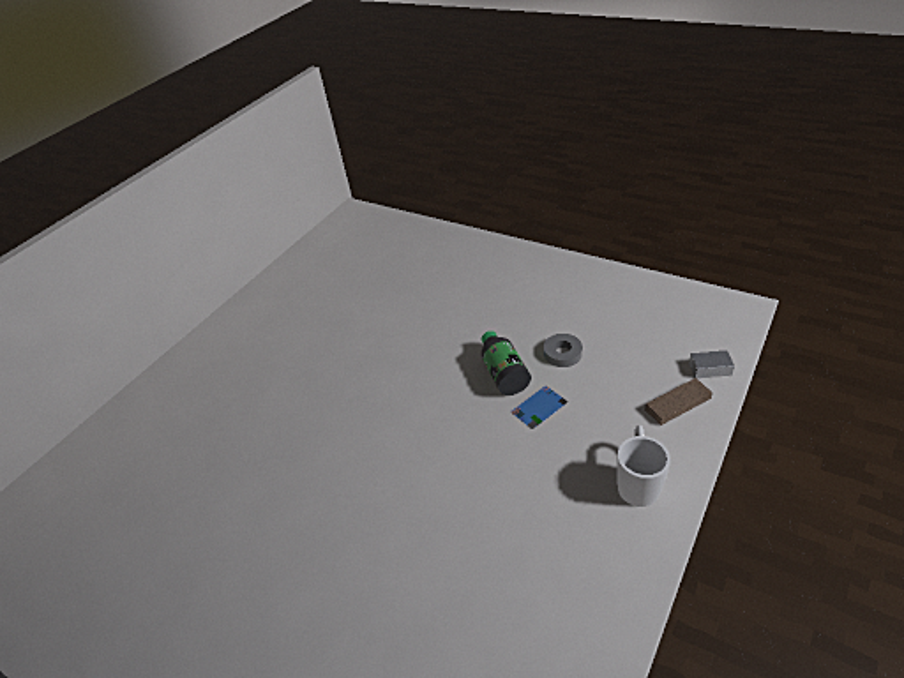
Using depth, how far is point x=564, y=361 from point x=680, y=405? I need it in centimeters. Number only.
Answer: 21
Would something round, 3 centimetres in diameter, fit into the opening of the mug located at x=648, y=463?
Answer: Yes.
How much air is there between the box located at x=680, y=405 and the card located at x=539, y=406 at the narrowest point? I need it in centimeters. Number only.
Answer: 13
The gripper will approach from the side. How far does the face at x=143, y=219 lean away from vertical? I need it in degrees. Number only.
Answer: 0
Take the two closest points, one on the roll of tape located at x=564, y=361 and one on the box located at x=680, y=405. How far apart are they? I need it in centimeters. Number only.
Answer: 15
